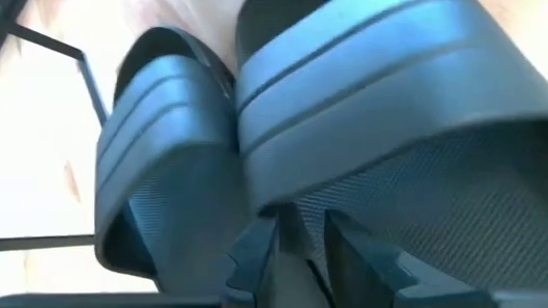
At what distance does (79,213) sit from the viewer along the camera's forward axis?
27.4 centimetres

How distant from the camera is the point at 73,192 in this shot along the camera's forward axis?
0.933ft

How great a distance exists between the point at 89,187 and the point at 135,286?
0.097m

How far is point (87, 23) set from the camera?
0.316 metres

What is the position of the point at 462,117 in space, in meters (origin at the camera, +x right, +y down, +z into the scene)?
(0.046, -0.009, 0.082)

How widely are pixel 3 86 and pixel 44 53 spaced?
10.0cm

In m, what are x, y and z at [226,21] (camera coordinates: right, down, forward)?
(-0.030, -0.084, 0.217)

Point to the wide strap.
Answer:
(391, 102)

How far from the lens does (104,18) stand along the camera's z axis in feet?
0.986

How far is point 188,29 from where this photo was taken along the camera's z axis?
9.29 inches

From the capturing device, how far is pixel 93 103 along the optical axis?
289 mm

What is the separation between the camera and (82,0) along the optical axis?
32.8cm

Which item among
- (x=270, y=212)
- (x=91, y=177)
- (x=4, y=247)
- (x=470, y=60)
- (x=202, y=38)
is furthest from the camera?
(x=91, y=177)

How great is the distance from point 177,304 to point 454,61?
0.284 feet

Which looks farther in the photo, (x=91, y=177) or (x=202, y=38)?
(x=91, y=177)

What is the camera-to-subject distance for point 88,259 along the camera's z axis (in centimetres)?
25.8

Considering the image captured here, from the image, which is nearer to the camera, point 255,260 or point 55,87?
point 255,260

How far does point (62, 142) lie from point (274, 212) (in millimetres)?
280
